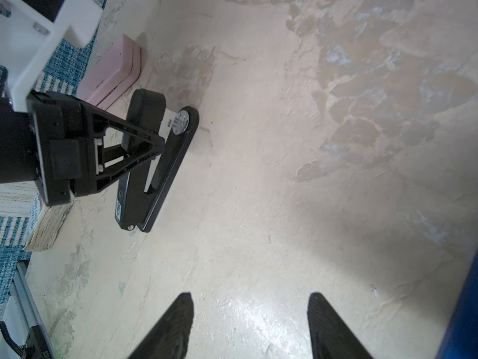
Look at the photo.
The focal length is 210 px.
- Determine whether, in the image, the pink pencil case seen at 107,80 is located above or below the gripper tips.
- above
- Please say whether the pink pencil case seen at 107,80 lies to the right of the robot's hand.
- nope
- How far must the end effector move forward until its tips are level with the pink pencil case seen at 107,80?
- 308 mm
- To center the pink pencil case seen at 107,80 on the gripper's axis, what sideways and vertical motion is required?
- 220 mm left, 76 mm up
